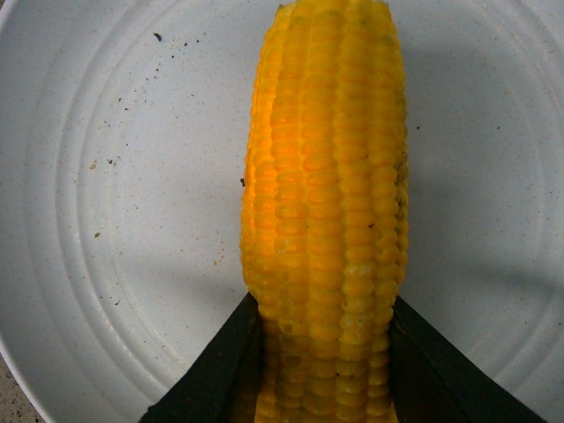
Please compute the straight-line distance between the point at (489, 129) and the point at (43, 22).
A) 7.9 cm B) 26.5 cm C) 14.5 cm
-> C
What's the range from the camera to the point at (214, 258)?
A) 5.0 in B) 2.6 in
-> A
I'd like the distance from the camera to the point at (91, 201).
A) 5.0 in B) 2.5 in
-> A
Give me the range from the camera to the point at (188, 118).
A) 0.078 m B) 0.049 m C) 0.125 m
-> C
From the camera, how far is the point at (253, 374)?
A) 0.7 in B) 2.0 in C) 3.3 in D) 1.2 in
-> C
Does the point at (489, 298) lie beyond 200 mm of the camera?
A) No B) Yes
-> A
